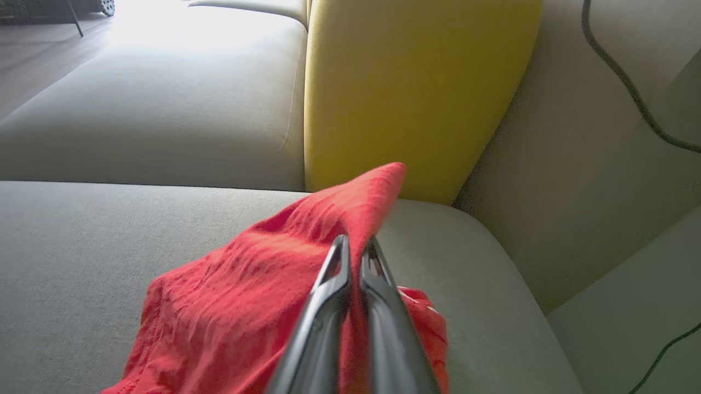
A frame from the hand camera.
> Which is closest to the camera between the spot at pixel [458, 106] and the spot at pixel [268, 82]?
the spot at pixel [458, 106]
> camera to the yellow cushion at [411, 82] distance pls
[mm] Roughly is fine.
371mm
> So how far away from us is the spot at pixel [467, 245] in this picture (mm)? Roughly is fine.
360mm
